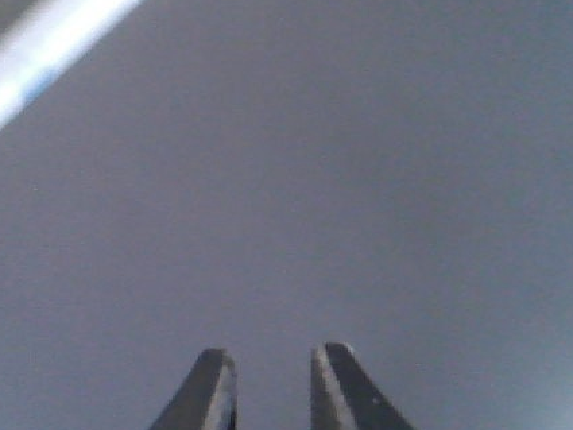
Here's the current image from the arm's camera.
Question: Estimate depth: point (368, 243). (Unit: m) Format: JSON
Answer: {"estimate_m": 0.336}

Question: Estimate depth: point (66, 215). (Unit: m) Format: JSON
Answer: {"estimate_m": 0.337}

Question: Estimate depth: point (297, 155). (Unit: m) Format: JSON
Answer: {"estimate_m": 0.329}

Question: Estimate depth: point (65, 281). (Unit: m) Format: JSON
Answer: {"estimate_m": 0.341}

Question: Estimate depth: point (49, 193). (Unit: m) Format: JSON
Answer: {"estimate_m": 0.335}

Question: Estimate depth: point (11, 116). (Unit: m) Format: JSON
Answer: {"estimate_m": 0.337}

